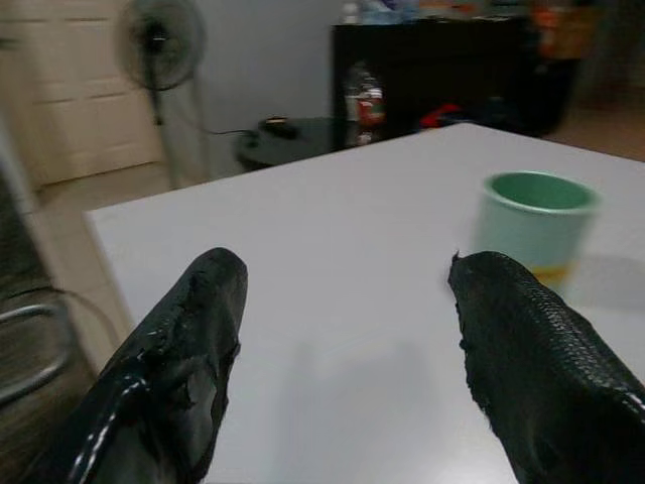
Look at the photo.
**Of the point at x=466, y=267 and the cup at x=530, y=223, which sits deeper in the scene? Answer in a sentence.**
Of the pair the point at x=466, y=267 and the cup at x=530, y=223, the one farther out is the cup at x=530, y=223.

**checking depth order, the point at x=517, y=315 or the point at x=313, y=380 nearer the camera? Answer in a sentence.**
Between the point at x=517, y=315 and the point at x=313, y=380, the one more in the foreground is the point at x=517, y=315.

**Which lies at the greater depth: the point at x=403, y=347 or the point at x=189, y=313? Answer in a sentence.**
Seen from the camera, of the point at x=403, y=347 and the point at x=189, y=313 the further one is the point at x=403, y=347.

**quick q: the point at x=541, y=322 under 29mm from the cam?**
no

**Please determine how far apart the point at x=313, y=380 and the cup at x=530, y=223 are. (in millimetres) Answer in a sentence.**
In the real scene, the point at x=313, y=380 and the cup at x=530, y=223 are separated by 184mm, point to point.

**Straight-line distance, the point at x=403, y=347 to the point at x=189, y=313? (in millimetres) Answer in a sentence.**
The 3D distance between the point at x=403, y=347 and the point at x=189, y=313 comes to 240mm.

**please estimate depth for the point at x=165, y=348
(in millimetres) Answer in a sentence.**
The range from the camera to the point at x=165, y=348 is 62mm.

